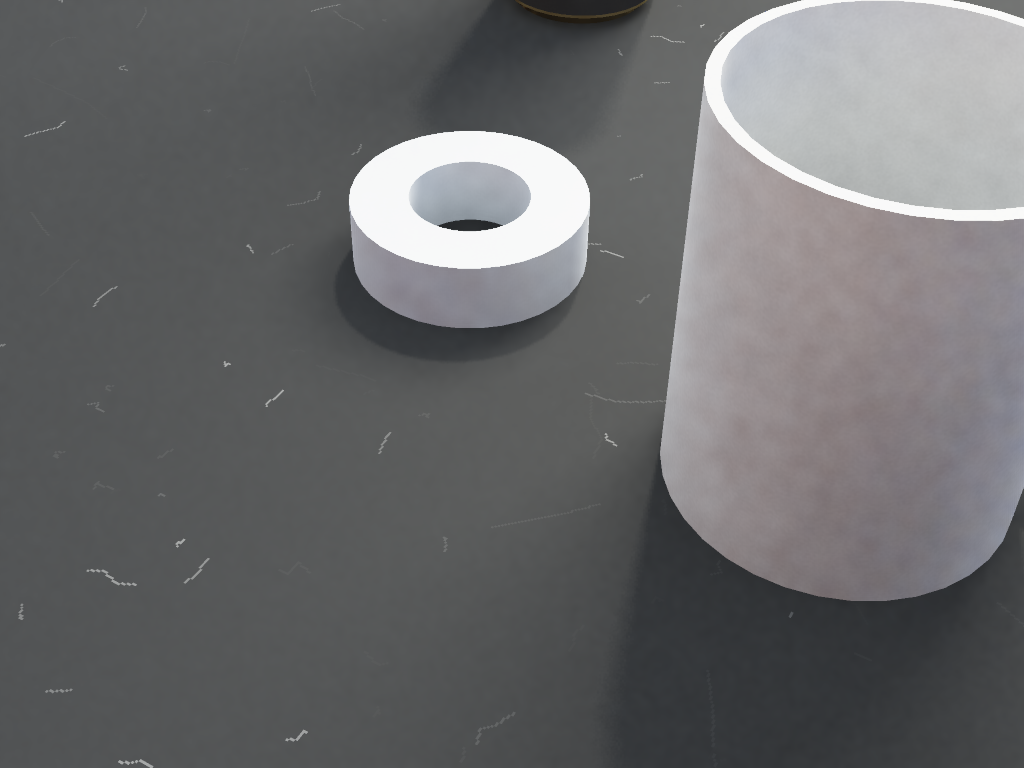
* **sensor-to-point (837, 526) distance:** 11.0 in
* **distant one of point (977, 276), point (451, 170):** point (451, 170)
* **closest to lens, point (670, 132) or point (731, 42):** point (731, 42)
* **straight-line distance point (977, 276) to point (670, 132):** 8.0 in
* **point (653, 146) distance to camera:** 16.6 in
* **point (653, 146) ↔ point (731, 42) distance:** 5.9 in
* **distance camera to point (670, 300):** 14.4 in
